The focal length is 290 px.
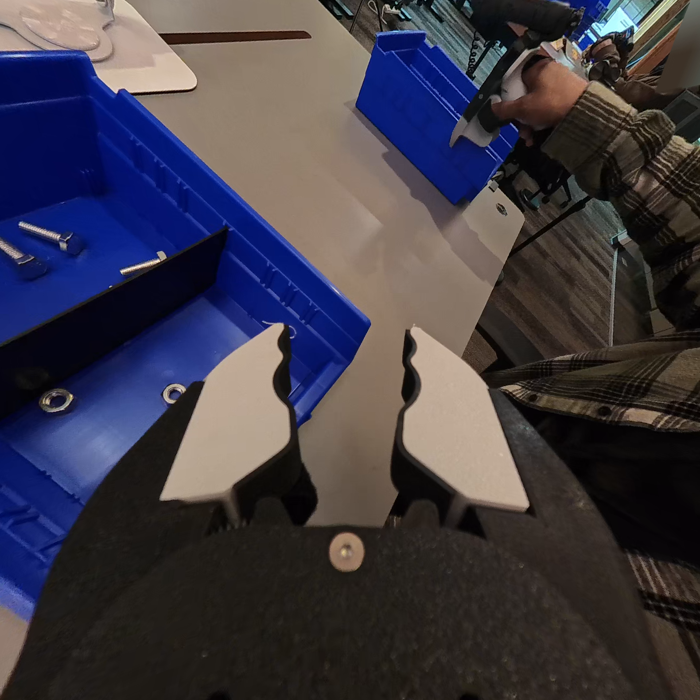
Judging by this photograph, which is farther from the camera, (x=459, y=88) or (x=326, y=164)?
(x=459, y=88)

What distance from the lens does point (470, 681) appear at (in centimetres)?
3.8

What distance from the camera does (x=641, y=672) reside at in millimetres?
41

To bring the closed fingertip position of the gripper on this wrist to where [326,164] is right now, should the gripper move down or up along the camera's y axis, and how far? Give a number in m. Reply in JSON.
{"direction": "up", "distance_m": 0.274}

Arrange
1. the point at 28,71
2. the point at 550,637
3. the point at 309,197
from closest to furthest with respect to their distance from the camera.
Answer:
the point at 550,637, the point at 28,71, the point at 309,197

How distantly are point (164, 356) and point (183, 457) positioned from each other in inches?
8.48

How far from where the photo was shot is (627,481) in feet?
0.890

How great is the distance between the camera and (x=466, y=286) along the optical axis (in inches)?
19.28

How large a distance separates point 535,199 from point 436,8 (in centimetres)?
336.8

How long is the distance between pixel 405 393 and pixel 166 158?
257mm

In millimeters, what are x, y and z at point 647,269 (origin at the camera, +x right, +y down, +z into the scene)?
(3460, -939, 3414)

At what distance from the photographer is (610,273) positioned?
120.49 inches

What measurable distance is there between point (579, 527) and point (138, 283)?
9.67 inches

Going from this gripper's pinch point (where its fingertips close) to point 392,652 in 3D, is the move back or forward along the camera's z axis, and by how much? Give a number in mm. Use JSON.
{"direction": "back", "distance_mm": 104}

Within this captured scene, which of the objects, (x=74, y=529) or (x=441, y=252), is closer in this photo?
(x=74, y=529)

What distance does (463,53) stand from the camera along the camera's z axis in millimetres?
3637

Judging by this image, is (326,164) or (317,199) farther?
(326,164)

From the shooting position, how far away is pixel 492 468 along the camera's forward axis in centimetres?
6.8

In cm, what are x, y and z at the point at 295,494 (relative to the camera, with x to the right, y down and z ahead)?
(-4.7, 12.3, 25.1)

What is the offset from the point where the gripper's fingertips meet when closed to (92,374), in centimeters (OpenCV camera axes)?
(-19.3, 2.9, 7.7)

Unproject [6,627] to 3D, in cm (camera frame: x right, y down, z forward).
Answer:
(-18.9, 15.3, 16.2)

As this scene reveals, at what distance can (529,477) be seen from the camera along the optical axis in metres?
0.066

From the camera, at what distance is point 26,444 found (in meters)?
0.192

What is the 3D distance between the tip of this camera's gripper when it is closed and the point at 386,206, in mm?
406

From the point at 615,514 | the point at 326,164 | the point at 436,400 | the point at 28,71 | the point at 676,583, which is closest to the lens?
the point at 436,400

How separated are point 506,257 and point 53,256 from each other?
0.668 metres

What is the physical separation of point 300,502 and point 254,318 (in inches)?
6.94
